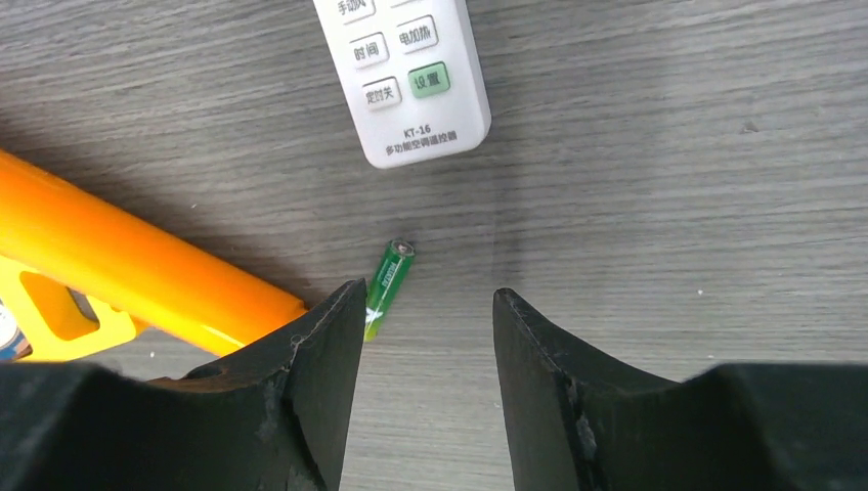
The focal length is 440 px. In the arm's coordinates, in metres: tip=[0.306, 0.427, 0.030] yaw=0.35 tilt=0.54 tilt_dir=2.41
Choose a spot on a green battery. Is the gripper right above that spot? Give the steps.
Green battery: at (399, 255)
Spot straight below the gripper: (437, 280)
Error right in the picture ~ -0.012 m
Error up in the picture ~ 0.012 m
Picture right, in the arm's axes = (cos(yaw), sin(yaw)) = (cos(0.35), sin(0.35)) = (0.939, 0.343)
Picture up, in the arm's axes = (-sin(yaw), cos(yaw)) = (-0.343, 0.939)
Move = error right * picture right + error up * picture up = -0.012 * (0.939, 0.343) + 0.012 * (-0.343, 0.939) = (-0.015, 0.007) m
Target = tip + move = (0.306, 0.427) + (-0.015, 0.007) = (0.291, 0.434) m
Distance to move = sqrt((-0.015)**2 + 0.007**2) = 0.017 m
Lined up (within 0.02 m)? 0.017 < 0.02, so yes
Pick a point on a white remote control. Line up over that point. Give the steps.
White remote control: at (402, 45)
Spot straight below the gripper: (437, 280)
Error right in the picture ~ -0.004 m
Error up in the picture ~ 0.077 m
Picture right, in the arm's axes = (cos(yaw), sin(yaw)) = (cos(0.35), sin(0.35)) = (0.939, 0.343)
Picture up, in the arm's axes = (-sin(yaw), cos(yaw)) = (-0.343, 0.939)
Move = error right * picture right + error up * picture up = -0.004 * (0.939, 0.343) + 0.077 * (-0.343, 0.939) = (-0.030, 0.071) m
Target = tip + move = (0.306, 0.427) + (-0.030, 0.071) = (0.276, 0.498) m
Distance to move = sqrt((-0.030)**2 + 0.071**2) = 0.077 m
Already lined up (within 0.02 m)? 0.077 >= 0.02, so no
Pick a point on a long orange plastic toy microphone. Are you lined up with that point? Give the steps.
Long orange plastic toy microphone: at (77, 246)
Spot straight below the gripper: (437, 280)
Error right in the picture ~ -0.120 m
Error up in the picture ~ 0.014 m
Picture right, in the arm's axes = (cos(yaw), sin(yaw)) = (cos(0.35), sin(0.35)) = (0.939, 0.343)
Picture up, in the arm's axes = (-sin(yaw), cos(yaw)) = (-0.343, 0.939)
Move = error right * picture right + error up * picture up = -0.120 * (0.939, 0.343) + 0.014 * (-0.343, 0.939) = (-0.117, -0.028) m
Target = tip + move = (0.306, 0.427) + (-0.117, -0.028) = (0.189, 0.399) m
Distance to move = sqrt((-0.117)**2 + (-0.028)**2) = 0.120 m
Lined up (within 0.02 m)? 0.120 >= 0.02, so no
